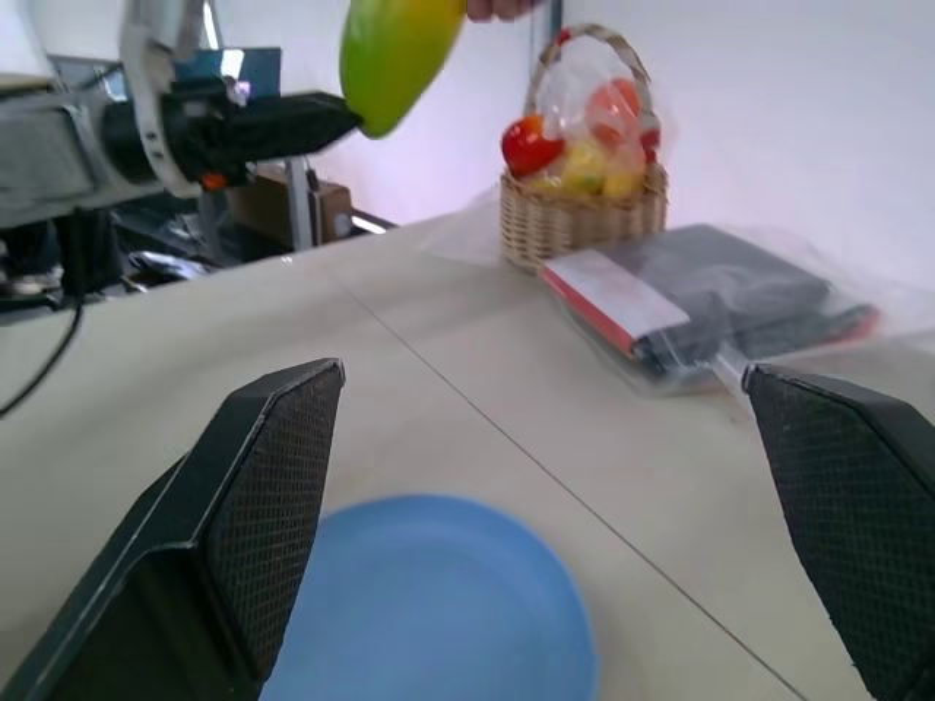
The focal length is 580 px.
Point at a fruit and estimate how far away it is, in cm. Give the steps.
Position in the image: (398, 43)
Endpoints: (341, 69), (440, 69)
Apparent span = 440 − 341 = 99 px
Real span ≈ 5.6 cm
Distance from the camera = focal length × real span / apparent span = 580 × 5.6 / 99 = 32.8 cm
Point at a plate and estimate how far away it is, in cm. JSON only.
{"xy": [433, 599], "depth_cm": 32.4}
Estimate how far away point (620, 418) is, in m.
0.459
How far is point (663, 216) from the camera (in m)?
0.688
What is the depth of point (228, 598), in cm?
6.1
